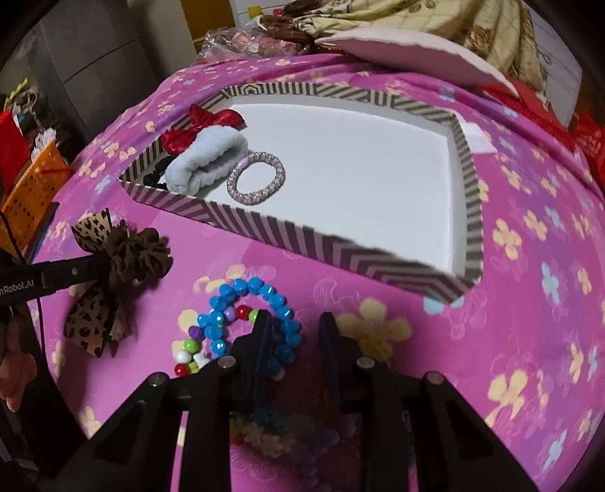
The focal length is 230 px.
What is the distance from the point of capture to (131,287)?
16.5 centimetres

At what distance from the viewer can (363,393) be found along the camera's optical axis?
6.5cm

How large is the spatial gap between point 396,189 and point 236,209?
13.1cm

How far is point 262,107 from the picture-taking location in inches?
11.18

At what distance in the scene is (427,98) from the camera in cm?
28.0

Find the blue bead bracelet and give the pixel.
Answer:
[242, 303]

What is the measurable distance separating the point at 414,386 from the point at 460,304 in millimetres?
95

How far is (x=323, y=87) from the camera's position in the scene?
23.6cm

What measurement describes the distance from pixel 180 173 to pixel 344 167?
0.144 metres

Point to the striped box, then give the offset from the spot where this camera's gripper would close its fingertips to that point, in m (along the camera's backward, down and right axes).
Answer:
(265, 227), offset (-0.012, -0.056, -0.017)

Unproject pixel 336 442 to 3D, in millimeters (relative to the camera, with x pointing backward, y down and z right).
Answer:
(-96, 101, 25)

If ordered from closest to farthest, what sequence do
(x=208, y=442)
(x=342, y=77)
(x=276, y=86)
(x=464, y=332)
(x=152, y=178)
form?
(x=208, y=442), (x=464, y=332), (x=152, y=178), (x=276, y=86), (x=342, y=77)

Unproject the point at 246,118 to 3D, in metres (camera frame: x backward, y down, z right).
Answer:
(-0.272, -0.193, -0.063)

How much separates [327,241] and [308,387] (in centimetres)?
8.3

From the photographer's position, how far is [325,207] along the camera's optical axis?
0.574 ft

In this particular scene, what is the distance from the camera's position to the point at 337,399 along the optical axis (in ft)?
0.219

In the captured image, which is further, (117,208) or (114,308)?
(117,208)

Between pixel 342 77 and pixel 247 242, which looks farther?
pixel 342 77

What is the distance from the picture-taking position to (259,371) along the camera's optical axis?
77 millimetres
